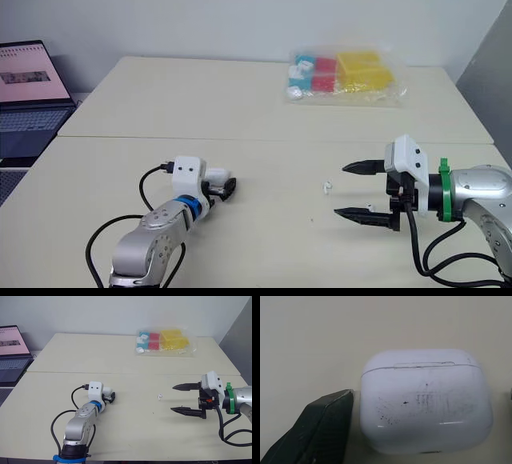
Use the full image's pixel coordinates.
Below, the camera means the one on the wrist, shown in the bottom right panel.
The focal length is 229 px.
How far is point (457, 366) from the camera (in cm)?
9.1
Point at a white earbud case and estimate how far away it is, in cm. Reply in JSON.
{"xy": [424, 399], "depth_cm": 8.1}
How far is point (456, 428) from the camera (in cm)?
8.0
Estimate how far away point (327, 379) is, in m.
0.104
